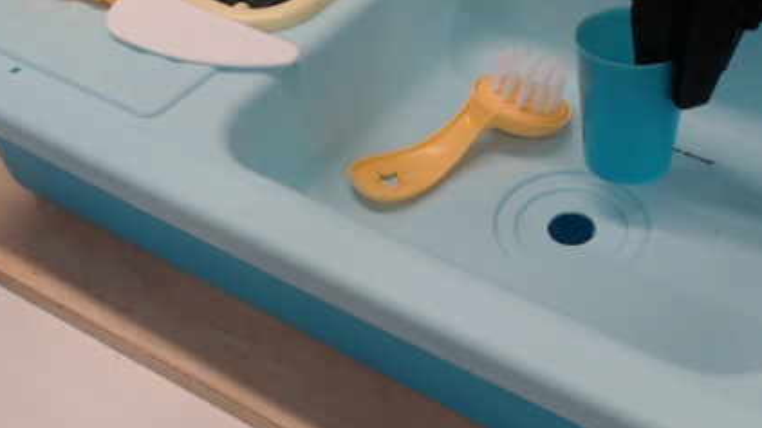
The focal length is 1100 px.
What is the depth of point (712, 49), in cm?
35.6
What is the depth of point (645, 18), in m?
0.359
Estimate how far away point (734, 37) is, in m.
0.349
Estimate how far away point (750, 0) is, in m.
0.338
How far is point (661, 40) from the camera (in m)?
0.363
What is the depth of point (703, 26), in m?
0.351
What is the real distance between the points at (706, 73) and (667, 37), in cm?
1.8
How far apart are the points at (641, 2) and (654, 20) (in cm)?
0.8
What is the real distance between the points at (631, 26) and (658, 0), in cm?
1.6
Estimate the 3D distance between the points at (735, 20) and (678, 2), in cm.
2.7
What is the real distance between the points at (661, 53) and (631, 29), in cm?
1.3
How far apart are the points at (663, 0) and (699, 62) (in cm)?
2.5
